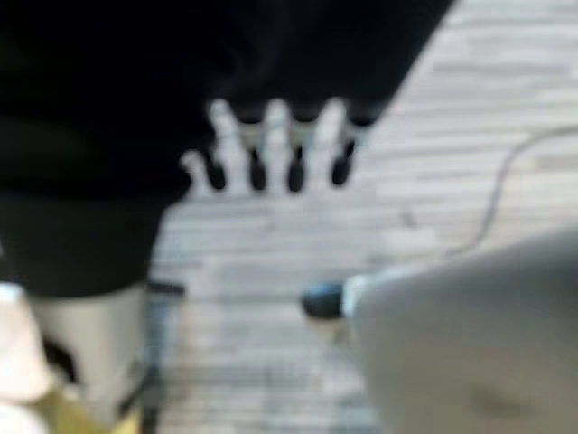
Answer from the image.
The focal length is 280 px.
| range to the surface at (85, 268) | 8.2 cm |
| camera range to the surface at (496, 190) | 59.6 cm |
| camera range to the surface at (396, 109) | 66.0 cm |
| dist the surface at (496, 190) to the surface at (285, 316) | 50.8 cm |
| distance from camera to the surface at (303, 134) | 12.0 cm |
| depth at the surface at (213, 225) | 61.6 cm |
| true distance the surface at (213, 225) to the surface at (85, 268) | 54.0 cm |
